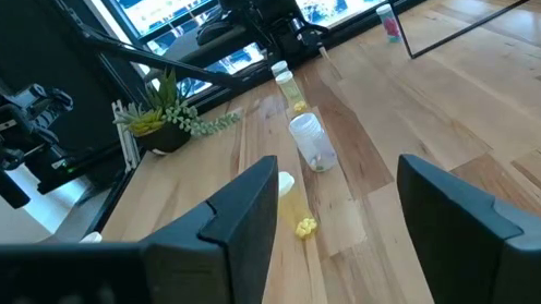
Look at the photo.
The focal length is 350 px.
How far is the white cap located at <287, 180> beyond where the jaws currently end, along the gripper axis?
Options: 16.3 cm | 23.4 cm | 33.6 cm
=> 16.3 cm
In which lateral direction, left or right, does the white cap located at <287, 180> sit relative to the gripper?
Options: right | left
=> left
